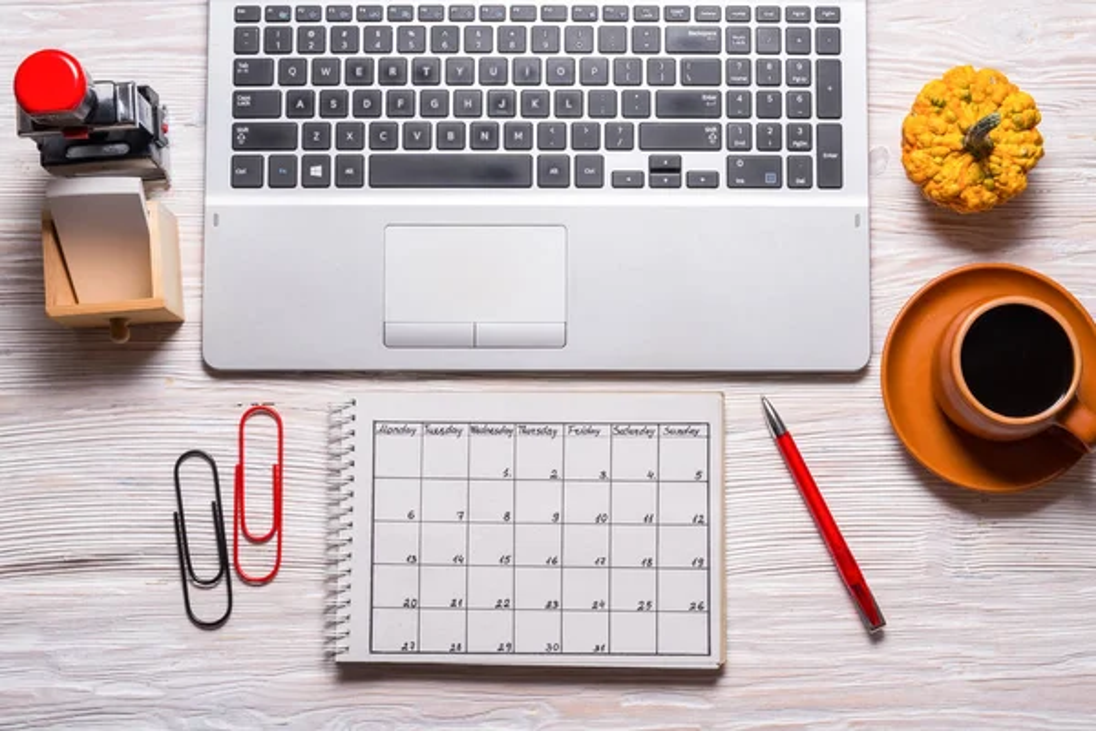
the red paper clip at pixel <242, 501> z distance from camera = 83.6 centimetres.
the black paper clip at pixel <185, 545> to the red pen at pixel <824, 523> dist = 35.5 centimetres.
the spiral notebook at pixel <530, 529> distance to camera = 83.0 centimetres.
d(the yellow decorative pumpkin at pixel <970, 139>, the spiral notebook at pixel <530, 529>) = 31.8 centimetres.
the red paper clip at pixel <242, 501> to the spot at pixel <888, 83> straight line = 43.5 centimetres.
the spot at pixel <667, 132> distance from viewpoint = 82.4 centimetres.
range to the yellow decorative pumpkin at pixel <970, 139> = 80.1 centimetres.
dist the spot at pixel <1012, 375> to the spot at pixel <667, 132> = 22.6 centimetres.
